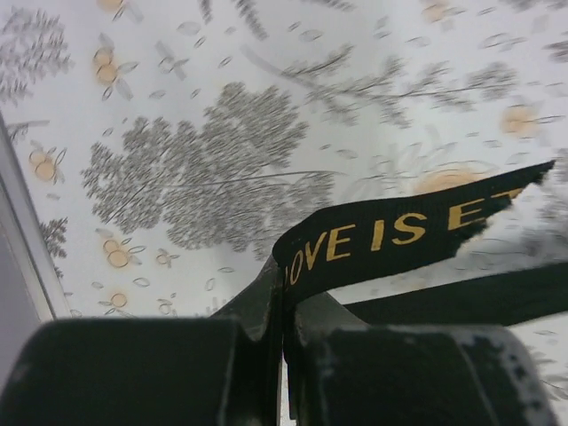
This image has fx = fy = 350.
Pixel (123, 125) lies at roughly 18.0 cm from the camera.
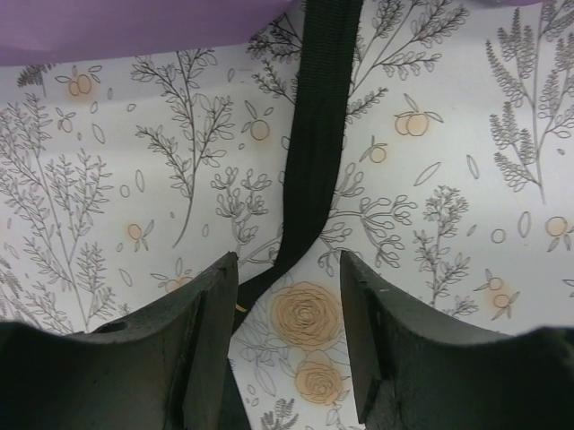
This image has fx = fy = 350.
Pixel (393, 406) lies at roughly 7.2 cm from the camera.
